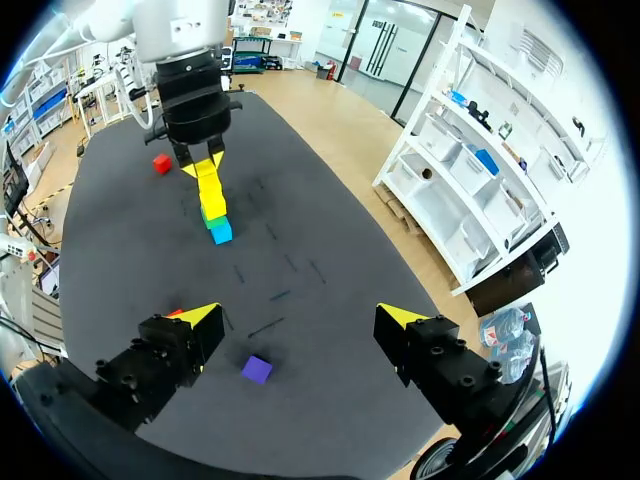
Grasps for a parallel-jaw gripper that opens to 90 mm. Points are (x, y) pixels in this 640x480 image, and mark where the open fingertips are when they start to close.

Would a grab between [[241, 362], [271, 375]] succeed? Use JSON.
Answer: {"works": true}

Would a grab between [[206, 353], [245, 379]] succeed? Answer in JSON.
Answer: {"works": false, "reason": "finger_hits_object"}

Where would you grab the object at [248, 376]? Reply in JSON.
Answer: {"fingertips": [[239, 359], [274, 377]]}

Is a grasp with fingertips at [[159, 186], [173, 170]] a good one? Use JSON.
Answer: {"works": false, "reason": "misses"}

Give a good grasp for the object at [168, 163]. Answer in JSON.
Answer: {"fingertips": [[153, 178], [170, 157]]}

